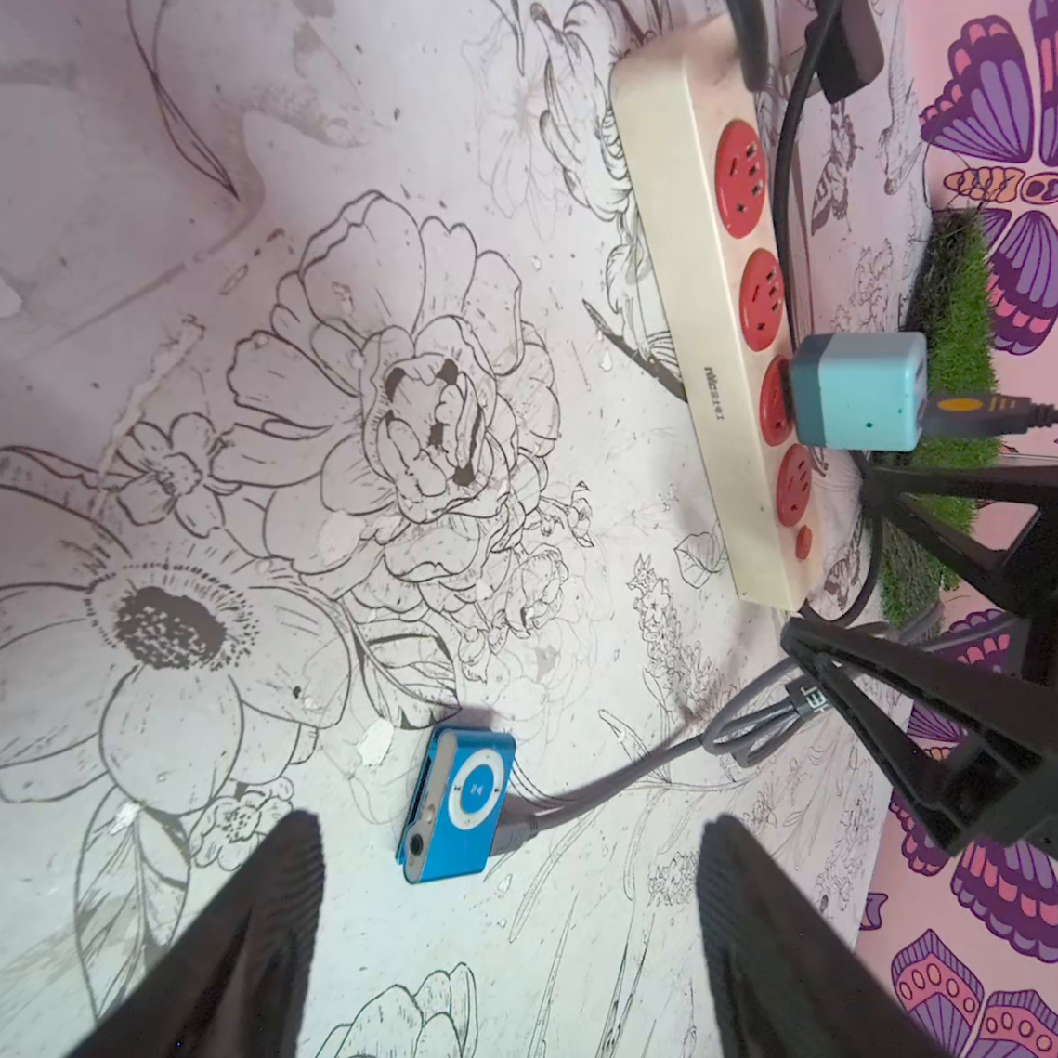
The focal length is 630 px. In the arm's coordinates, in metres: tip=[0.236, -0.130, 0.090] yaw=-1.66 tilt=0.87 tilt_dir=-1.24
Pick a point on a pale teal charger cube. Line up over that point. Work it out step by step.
Pale teal charger cube: pixel (858, 384)
Where the gripper would land: (268, 683)
Error right in the image ≈ 0.209 m
Error up in the image ≈ 0.067 m
Image right, in the arm's axes = (cos(yaw), sin(yaw)) = (cos(-1.66), sin(-1.66)) = (-0.089, -0.996)
Image up, in the arm's axes = (-sin(yaw), cos(yaw)) = (0.996, -0.089)
Move = error right * image right + error up * image up = 0.209 * (-0.089, -0.996) + 0.067 * (0.996, -0.089) = (0.048, -0.214) m
Target = tip + move = (0.236, -0.130) + (0.048, -0.214) = (0.284, -0.344) m
Length of the move = sqrt(0.048^2 + (-0.214)^2) = 0.219 m
Lined up to begin with (within 0.02 m)? 0.219 >= 0.02, so no
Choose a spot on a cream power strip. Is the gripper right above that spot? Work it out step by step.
Cream power strip: pixel (685, 109)
Where the gripper would land: (268, 683)
Error right in the image ≈ 0.131 m
Error up in the image ≈ 0.148 m
Image right, in the arm's axes = (cos(yaw), sin(yaw)) = (cos(-1.66), sin(-1.66)) = (-0.089, -0.996)
Image up, in the arm's axes = (-sin(yaw), cos(yaw)) = (0.996, -0.089)
Move = error right * image right + error up * image up = 0.131 * (-0.089, -0.996) + 0.148 * (0.996, -0.089) = (0.136, -0.144) m
Target = tip + move = (0.236, -0.130) + (0.136, -0.144) = (0.372, -0.274) m
Length of the move = sqrt(0.136^2 + (-0.144)^2) = 0.198 m
Lined up (within 0.02 m)? 0.198 >= 0.02, so no
